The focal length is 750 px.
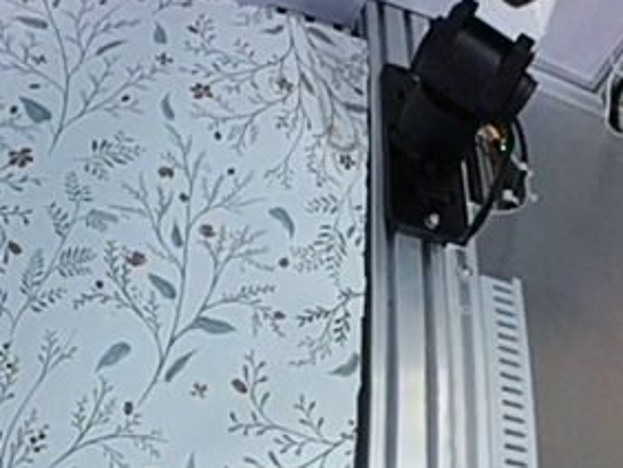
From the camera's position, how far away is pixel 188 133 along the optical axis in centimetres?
56.6

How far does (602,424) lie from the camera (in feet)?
1.744

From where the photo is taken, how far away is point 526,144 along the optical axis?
0.708 metres

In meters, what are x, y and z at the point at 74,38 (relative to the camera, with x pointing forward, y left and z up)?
(0.596, 0.193, 0.168)

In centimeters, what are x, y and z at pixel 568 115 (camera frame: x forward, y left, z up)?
(77.0, -27.4, 12.9)

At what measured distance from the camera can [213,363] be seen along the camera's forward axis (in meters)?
0.453

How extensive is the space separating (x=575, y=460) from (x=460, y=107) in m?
0.273

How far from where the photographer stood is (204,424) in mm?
426

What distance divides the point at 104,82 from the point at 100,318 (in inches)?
8.56

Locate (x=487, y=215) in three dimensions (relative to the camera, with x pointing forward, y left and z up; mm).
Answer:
(593, -140, 17)

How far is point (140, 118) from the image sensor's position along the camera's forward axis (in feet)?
1.840

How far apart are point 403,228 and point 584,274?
0.178 meters

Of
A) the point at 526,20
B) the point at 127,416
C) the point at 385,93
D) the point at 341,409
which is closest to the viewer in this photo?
the point at 127,416

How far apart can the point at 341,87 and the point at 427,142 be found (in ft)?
0.348

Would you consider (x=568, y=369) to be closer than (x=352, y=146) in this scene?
Yes

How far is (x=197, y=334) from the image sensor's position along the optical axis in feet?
1.515

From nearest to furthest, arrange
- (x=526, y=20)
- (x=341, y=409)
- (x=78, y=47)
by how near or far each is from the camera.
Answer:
(x=341, y=409)
(x=526, y=20)
(x=78, y=47)

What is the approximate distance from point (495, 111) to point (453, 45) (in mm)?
57

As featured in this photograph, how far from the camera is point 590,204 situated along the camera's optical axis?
688mm

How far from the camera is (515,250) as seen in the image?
60.9cm

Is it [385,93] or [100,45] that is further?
[385,93]

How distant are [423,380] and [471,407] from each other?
3.9 centimetres

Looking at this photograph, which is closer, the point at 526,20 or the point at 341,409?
the point at 341,409
